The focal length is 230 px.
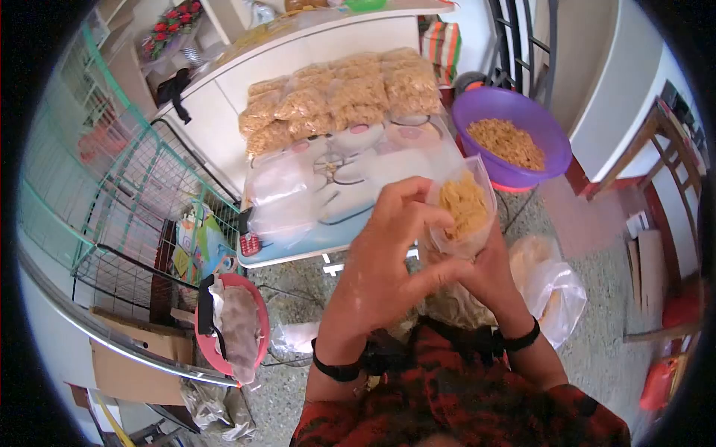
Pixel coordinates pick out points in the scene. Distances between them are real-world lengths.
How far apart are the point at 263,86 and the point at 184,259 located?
1.363 m

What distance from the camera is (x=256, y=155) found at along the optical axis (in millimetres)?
632

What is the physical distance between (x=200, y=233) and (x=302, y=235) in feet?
3.631

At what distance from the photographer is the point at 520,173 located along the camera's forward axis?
0.487 metres

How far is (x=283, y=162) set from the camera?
1.725 ft

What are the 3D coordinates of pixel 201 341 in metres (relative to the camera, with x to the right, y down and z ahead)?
(-0.522, 0.373, 0.513)

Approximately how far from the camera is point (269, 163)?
0.525m

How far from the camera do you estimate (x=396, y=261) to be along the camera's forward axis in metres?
0.176

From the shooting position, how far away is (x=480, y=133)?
2.043 feet

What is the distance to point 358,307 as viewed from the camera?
0.588ft

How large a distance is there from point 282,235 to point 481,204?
40.4cm

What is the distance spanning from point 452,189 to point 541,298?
0.482 m

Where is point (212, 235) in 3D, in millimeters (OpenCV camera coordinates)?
(-865, 67, 1078)

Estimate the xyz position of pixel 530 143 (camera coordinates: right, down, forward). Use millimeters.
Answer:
(517, -253, 560)

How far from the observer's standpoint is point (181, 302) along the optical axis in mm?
850

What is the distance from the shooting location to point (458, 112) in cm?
53.0

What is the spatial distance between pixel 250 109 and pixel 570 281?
104.2 cm
